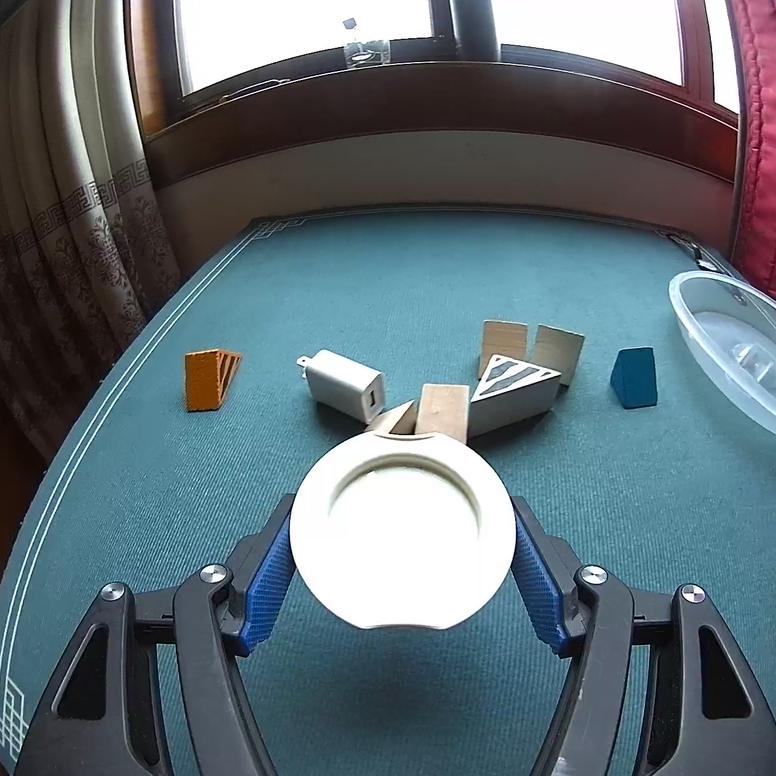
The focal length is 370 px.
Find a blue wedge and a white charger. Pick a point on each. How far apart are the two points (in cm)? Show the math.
Blue wedge: at (634, 378), depth ≈ 20.1 cm
White charger: at (342, 385), depth ≈ 19.8 cm
Offset in the image plane ≈ 18.2 cm
Depth offset = 20.1 − 19.8 = 0.3 cm
Distance = √(offset in the image plane² + depth offset²) = √(18.2² + 0.3²) = 18.2 cm
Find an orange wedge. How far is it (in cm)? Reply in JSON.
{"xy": [211, 379], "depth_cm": 22.9}
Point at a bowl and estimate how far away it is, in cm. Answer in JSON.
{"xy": [700, 311], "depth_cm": 27.2}
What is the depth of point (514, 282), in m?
0.314
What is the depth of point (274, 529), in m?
0.095
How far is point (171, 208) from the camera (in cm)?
51.2
